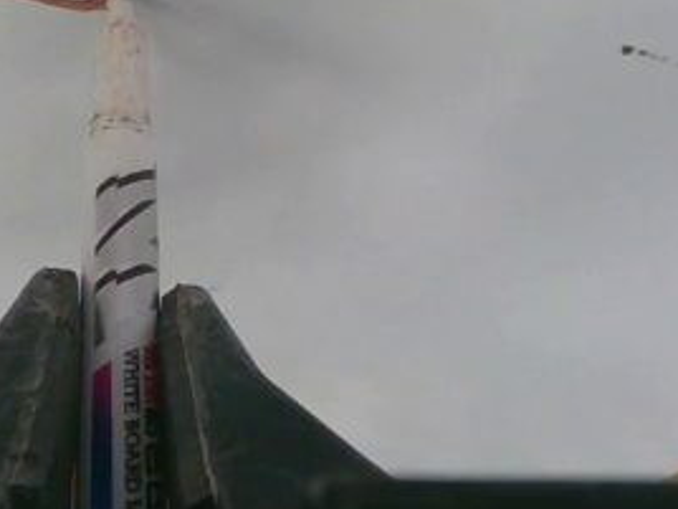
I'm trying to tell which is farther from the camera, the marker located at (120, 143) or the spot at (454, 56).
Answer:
spot at (454, 56)
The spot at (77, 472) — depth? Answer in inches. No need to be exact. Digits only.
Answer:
4
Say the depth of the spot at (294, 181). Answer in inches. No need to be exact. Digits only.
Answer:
9
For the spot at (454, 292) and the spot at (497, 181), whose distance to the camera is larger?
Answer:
spot at (454, 292)
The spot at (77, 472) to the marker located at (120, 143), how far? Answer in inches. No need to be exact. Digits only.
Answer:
2
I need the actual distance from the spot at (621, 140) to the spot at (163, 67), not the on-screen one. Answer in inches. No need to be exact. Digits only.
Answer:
3
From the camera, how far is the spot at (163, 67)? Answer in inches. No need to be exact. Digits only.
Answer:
8
